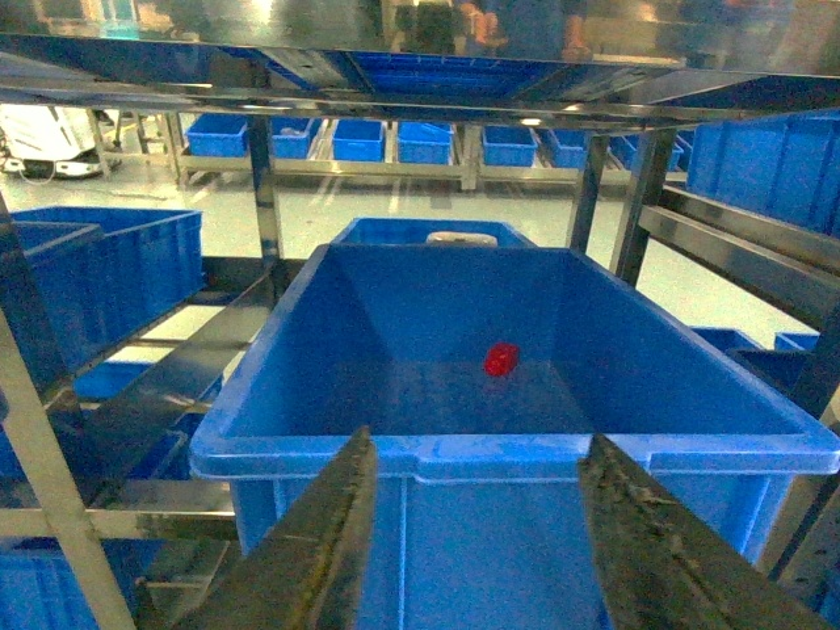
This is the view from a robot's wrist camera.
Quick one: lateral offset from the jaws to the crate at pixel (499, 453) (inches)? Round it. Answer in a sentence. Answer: With respect to the gripper tips, the lateral displacement of the crate at pixel (499, 453) is 1 inch right.
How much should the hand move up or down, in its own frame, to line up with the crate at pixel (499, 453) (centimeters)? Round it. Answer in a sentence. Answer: The gripper's vertical error to the crate at pixel (499, 453), expressed in its own frame, is 12 centimeters down.
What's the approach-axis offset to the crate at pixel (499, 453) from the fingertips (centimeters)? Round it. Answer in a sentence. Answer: In the pointing direction, the distance still to close between the jaws and the crate at pixel (499, 453) is 12 centimeters.
